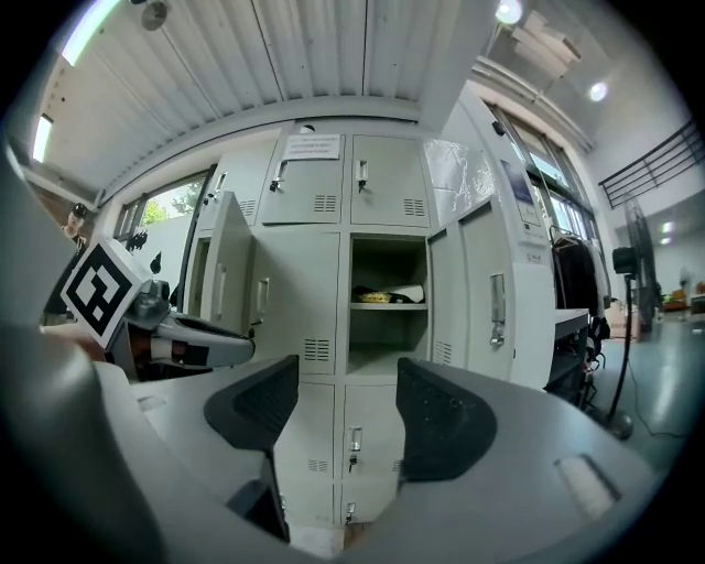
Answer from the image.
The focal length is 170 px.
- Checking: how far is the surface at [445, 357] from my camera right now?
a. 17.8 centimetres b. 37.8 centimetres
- b
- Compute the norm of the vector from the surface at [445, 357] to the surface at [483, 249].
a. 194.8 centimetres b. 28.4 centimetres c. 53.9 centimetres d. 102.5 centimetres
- b
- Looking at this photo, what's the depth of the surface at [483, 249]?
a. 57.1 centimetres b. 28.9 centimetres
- b
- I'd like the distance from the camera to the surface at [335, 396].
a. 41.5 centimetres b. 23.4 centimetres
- a
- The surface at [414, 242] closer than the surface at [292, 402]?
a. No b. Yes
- a
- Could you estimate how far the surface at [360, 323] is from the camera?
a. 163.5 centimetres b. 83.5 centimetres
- b
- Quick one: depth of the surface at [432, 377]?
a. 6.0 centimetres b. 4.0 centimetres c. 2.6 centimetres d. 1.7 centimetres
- a
